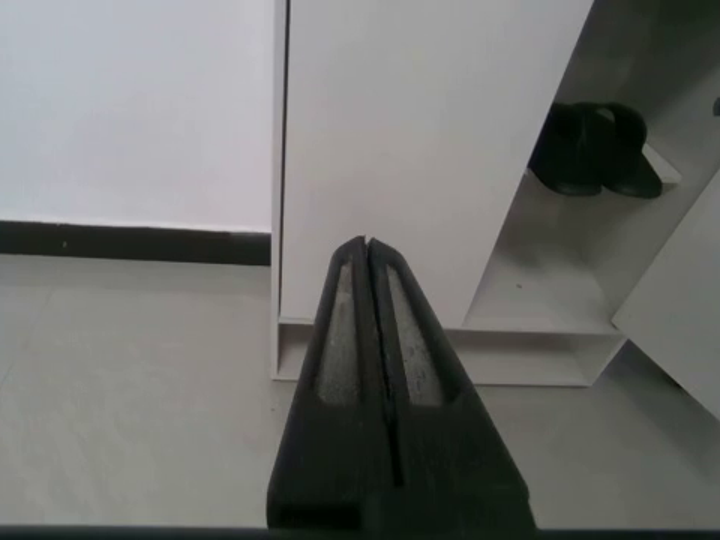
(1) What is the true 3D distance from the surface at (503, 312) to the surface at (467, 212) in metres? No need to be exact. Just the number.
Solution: 0.18
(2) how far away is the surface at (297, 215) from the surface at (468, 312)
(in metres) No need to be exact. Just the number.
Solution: 0.25
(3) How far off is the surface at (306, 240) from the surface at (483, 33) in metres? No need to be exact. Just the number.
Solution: 0.23
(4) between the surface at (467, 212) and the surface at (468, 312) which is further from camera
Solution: surface at (468, 312)
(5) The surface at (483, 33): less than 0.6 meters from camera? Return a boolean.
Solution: true
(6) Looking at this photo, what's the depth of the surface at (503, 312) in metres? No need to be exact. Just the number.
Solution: 0.59
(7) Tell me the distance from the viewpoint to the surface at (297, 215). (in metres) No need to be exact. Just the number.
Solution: 0.45
